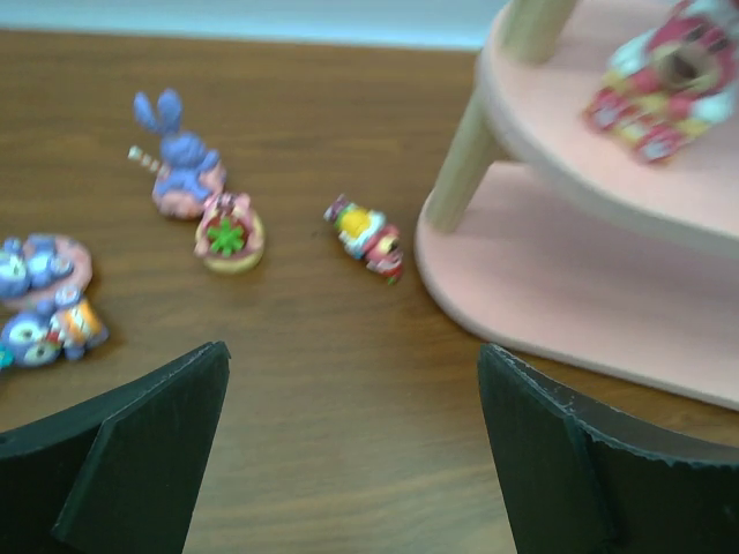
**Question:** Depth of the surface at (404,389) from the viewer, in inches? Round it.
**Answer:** About 13 in from the camera.

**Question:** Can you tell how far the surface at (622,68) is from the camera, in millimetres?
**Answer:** Somewhere near 194 mm.

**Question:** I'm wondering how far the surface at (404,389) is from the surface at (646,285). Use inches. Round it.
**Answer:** It comes to 9 in.

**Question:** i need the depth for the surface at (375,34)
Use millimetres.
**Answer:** Estimated at 523 mm.

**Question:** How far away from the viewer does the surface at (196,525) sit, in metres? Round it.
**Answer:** Depth: 0.28 m.

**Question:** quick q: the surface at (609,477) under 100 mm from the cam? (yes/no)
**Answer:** yes

